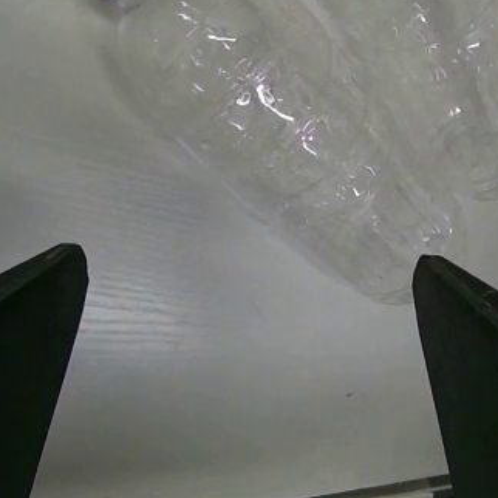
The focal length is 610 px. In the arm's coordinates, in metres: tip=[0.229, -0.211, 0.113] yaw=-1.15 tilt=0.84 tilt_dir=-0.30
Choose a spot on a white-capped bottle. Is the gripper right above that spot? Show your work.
White-capped bottle: pixel (225, 59)
Spot straight below the gripper: (97, 176)
Error right in the picture ≈ 0.056 m
Error up in the picture ≈ 0.041 m
Picture right, in the arm's axes = (cos(yaw), sin(yaw)) = (cos(-1.15), sin(-1.15)) = (0.408, -0.913)
Picture up, in the arm's axes = (-sin(yaw), cos(yaw)) = (0.913, 0.408)
Move = error right · picture right + error up · picture up = 0.056 · (0.408, -0.913) + 0.041 · (0.913, 0.408) = (0.060, -0.034) m
Goal = tip + move = (0.229, -0.211) + (0.060, -0.034) = (0.289, -0.245) m
Length of the move = √(0.060² + (-0.034)²) = 0.069 m
Lined up (within 0.02 m)? 0.069 ≥ 0.02, so no
